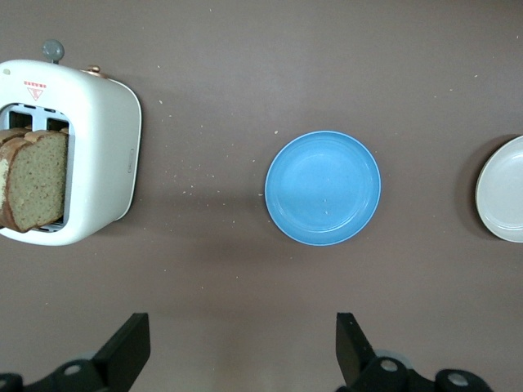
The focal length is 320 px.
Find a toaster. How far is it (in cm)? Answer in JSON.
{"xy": [99, 148], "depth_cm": 38.6}
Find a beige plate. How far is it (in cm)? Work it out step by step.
Position in the image: (503, 200)
Opposite edges: (498, 149), (498, 237)
Size in the image = 237 − 149 = 88 px
Real size ≈ 16.1 cm
Depth = focal length × real size / size in the image = 320 × 16.1 / 88 = 58.5 cm
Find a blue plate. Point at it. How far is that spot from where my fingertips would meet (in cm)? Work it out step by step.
Where the fingertips would meet: at (244, 319), depth ≈ 16.4 cm
Blue plate: at (322, 188), depth ≈ 55.3 cm
Ahead = object depth − fingertip depth = 55.3 − 16.4 = 38.9 cm
Right of the fingertips ≈ 11.2 cm
Down from the fingertips ≈ -8.2 cm
Straight-line distance = √(ahead² + right² + down²) = √(38.9² + 11.2² + (-8.2)²) = 41.3 cm
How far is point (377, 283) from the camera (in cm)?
60.4
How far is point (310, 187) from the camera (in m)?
0.55
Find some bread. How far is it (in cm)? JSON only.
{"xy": [36, 180], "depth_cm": 34.3}
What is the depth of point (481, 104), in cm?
54.2
